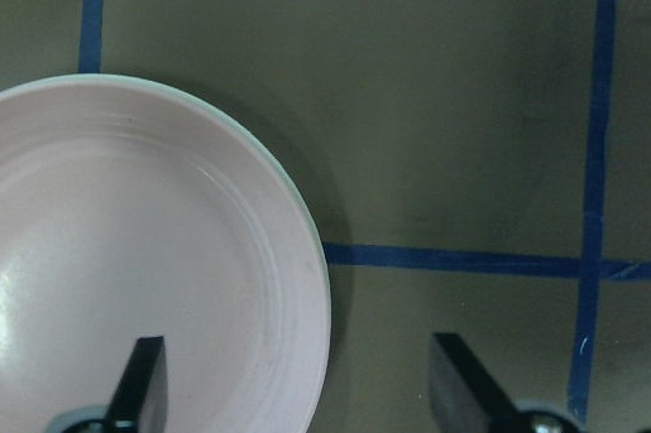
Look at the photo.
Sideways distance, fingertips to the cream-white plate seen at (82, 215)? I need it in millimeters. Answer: 93 mm left
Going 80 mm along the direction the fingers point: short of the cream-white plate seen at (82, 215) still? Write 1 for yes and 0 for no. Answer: 1
